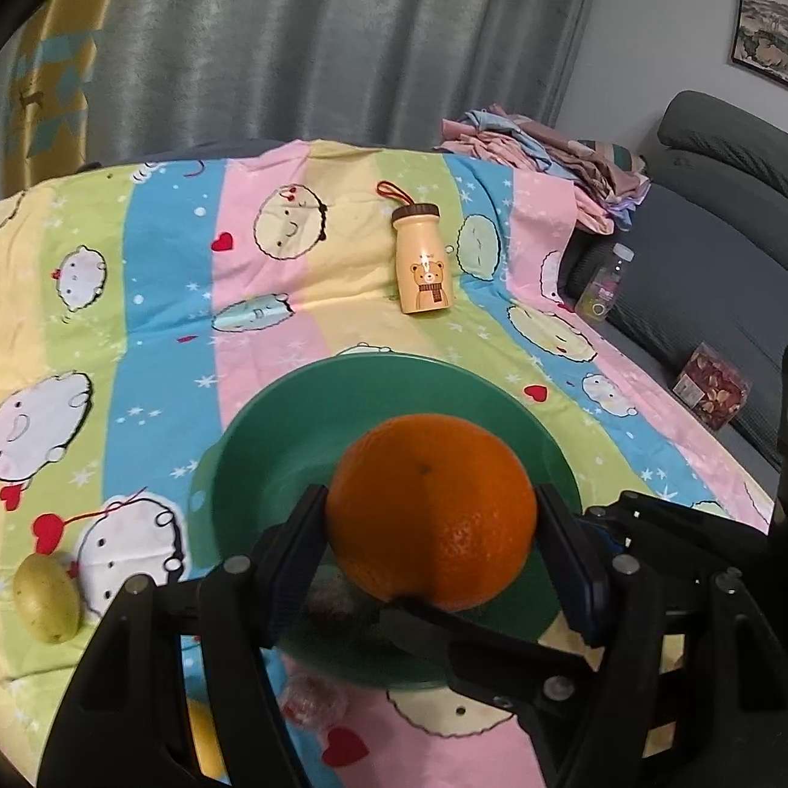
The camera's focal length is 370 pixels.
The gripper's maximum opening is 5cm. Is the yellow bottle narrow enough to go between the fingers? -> No
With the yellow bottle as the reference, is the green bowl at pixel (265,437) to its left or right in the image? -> Left
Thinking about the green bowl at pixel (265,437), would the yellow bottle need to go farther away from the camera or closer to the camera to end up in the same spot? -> Closer
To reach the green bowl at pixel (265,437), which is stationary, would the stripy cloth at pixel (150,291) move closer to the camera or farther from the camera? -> Closer
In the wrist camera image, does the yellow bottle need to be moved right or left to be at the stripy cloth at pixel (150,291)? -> Left
